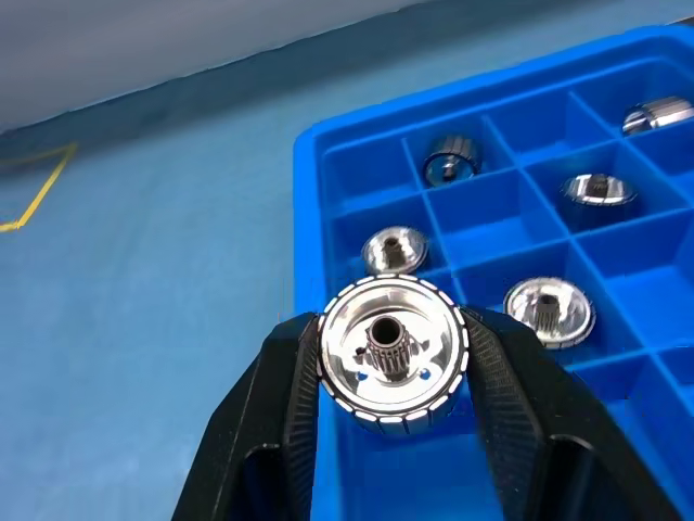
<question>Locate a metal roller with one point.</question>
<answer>393,364</answer>
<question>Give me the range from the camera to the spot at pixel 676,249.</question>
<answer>around 18.5 centimetres</answer>
